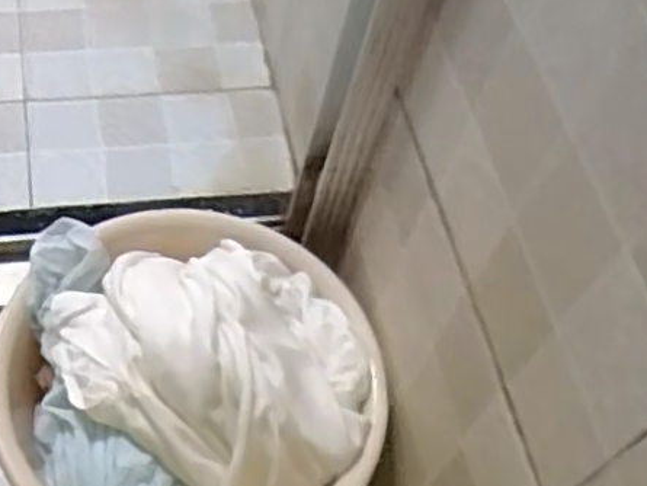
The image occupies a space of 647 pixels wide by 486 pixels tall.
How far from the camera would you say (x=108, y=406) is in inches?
26.04

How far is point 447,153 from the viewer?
2.040 ft

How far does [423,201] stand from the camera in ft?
2.188

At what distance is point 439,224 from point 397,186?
0.261ft

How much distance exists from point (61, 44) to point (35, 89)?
7.4 centimetres

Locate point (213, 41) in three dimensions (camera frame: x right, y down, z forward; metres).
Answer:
(-0.134, -0.241, 1.080)

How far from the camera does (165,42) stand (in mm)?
1054

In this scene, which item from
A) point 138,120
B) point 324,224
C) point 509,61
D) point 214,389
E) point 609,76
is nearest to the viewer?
point 609,76

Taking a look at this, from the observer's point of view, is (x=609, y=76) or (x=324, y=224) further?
(x=324, y=224)

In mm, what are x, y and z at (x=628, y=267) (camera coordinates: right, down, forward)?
(139, 12, 452)

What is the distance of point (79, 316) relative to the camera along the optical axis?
0.711 m

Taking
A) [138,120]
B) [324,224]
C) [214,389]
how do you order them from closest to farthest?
[214,389], [324,224], [138,120]

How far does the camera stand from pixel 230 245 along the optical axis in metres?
0.793

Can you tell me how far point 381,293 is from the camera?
756mm

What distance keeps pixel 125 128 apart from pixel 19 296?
0.292 meters

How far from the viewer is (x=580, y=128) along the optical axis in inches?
18.99

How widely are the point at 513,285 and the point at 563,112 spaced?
0.110 meters

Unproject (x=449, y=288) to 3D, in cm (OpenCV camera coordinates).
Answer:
(8.5, 3.2, 64.9)

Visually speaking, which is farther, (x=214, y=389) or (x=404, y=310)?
(x=404, y=310)

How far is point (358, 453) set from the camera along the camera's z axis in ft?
2.318

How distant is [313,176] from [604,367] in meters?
0.411

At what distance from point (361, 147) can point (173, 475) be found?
11.85 inches
